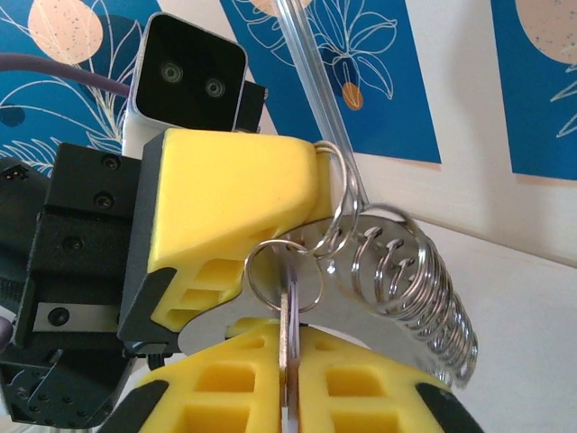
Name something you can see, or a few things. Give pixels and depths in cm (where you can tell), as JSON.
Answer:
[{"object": "keyring", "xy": [410, 289]}, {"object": "key", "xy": [288, 329], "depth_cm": 7.6}, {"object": "small ring", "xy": [252, 275]}]

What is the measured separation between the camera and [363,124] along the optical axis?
741 mm

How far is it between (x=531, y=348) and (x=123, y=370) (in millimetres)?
449

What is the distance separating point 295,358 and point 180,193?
0.042 m

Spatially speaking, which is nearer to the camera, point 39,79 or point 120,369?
point 120,369

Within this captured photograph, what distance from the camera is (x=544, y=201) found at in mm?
491

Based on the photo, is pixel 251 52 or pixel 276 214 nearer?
pixel 276 214

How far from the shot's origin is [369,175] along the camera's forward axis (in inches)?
32.63

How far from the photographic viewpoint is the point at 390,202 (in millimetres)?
813

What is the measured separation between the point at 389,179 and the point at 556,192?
1.105ft

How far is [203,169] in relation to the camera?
76 mm

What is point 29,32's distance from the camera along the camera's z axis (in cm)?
54.3

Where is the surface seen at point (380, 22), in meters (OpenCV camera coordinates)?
(0.151, -0.310, 0.561)

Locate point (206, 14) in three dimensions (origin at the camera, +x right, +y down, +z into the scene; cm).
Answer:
(-15.0, -37.4, 65.2)

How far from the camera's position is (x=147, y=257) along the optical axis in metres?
0.076

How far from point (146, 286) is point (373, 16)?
0.619m

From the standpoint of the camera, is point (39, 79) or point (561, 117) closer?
point (561, 117)

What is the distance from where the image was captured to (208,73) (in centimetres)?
14.7
